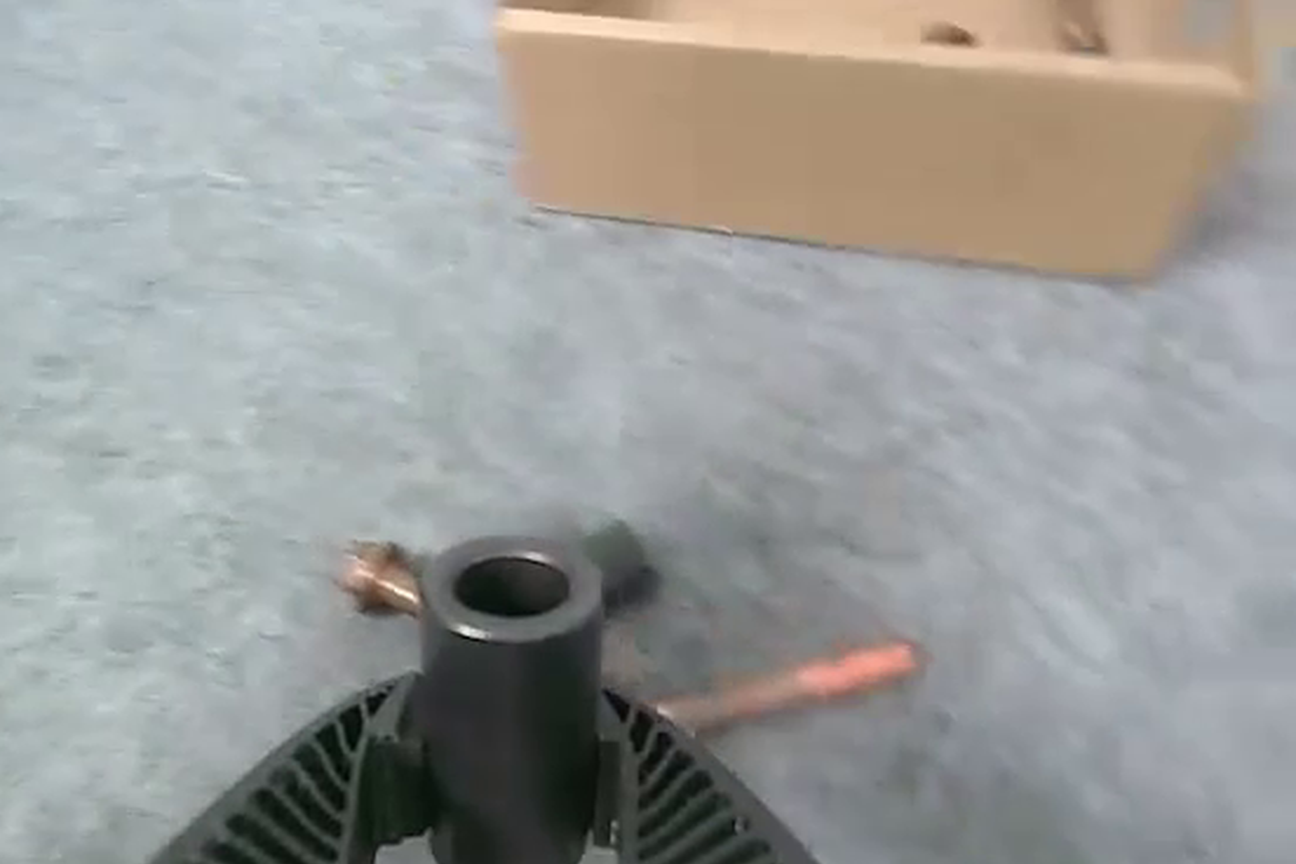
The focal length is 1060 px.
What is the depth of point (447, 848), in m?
0.127
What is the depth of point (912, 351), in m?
0.300
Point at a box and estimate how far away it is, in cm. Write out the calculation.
Pixel: (750, 102)
Opposite edges: (515, 124), (1247, 124)
Apparent size = 1247 - 515 = 732 px
Physical size ≈ 18.8 cm
Depth = focal length × physical size / apparent size = 1060 × 18.8 / 732 = 27.2 cm
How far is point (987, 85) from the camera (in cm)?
25.8
